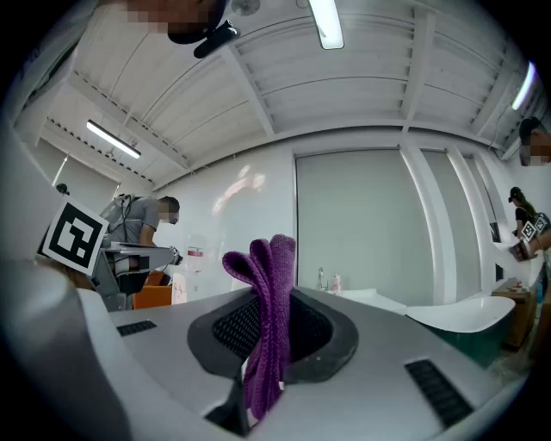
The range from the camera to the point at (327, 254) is 4.2 feet.
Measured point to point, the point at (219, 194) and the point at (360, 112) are 7.7 feet apart.
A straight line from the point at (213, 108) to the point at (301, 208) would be 5.8 feet long.
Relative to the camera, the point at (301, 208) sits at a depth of 5.0 feet.
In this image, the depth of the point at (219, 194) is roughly 6.1 feet.
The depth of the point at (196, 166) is 7.1 feet.
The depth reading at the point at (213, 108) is 4.3 feet.
